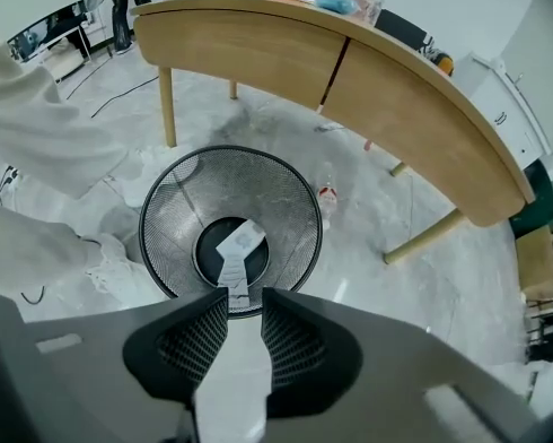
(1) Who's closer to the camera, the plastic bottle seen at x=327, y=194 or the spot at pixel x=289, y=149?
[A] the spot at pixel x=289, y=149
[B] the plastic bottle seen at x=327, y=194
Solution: [B]
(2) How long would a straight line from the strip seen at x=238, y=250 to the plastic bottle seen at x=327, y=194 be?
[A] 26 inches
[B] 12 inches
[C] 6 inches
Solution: [B]
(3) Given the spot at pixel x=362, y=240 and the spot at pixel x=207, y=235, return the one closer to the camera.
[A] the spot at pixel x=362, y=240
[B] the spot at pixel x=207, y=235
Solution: [B]
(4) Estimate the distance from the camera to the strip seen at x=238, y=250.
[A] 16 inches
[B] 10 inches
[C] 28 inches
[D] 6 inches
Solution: [A]
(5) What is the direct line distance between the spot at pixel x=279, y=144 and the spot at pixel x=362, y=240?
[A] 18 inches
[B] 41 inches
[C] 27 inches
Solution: [A]
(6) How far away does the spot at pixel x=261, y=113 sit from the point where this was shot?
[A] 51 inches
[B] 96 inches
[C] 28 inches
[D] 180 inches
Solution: [C]
